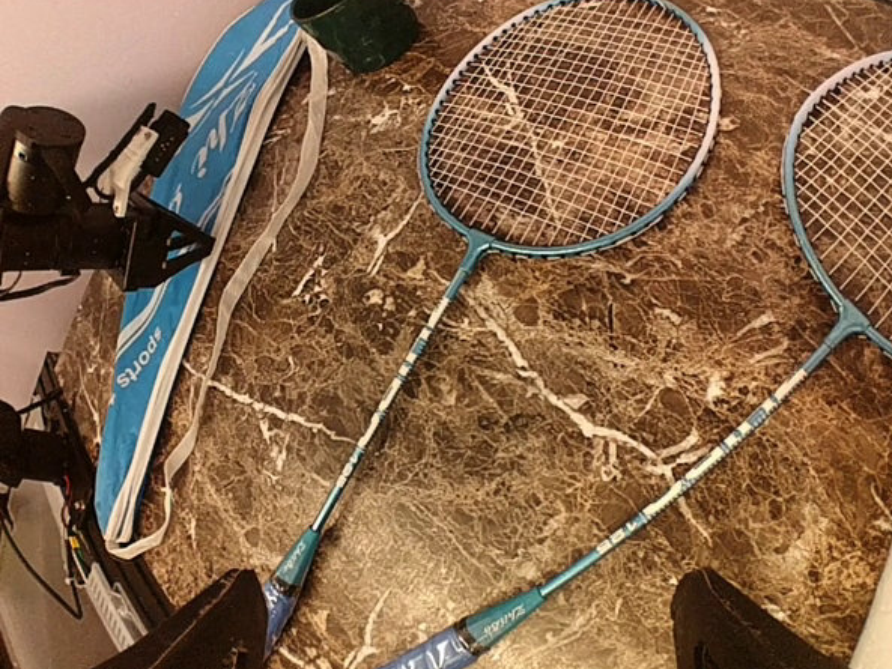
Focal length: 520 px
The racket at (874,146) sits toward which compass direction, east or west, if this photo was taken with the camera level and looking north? east
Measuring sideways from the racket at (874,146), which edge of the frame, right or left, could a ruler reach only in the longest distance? left
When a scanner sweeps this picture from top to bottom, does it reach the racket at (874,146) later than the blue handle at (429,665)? no
